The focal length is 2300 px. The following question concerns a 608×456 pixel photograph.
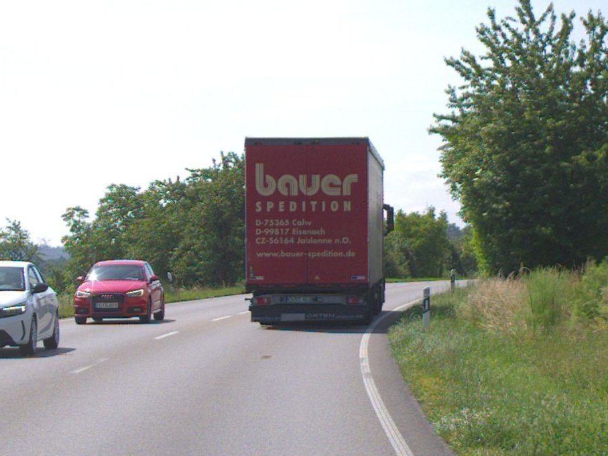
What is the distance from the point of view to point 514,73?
70.5 m

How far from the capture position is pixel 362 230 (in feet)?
153

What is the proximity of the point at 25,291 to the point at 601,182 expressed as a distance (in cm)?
3456

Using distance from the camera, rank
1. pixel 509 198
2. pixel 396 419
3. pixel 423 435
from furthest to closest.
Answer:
1. pixel 509 198
2. pixel 396 419
3. pixel 423 435

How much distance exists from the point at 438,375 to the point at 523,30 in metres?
45.4

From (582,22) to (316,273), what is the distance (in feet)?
84.0

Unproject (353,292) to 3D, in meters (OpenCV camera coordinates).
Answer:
(1.07, 1.38, 50.04)

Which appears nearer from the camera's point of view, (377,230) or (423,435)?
(423,435)

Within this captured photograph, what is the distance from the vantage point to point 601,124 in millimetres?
69658

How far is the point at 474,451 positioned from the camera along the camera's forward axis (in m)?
17.9

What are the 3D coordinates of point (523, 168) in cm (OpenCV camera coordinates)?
(662, -177, 6971)

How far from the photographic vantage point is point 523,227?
6907cm

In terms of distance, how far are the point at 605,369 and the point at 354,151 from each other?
18.8 m

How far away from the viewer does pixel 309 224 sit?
4656cm

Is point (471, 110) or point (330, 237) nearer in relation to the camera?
point (330, 237)

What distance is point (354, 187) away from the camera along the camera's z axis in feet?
153

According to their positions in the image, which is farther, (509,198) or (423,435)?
(509,198)

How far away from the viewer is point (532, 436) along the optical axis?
18.2 metres

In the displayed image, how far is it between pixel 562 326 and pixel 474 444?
17.5 meters

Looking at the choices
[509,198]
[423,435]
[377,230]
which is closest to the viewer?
[423,435]

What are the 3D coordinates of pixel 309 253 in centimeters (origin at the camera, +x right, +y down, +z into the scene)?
(11, 52, 4656)

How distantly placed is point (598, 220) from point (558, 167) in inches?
123

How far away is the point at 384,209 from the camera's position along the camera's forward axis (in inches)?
1831
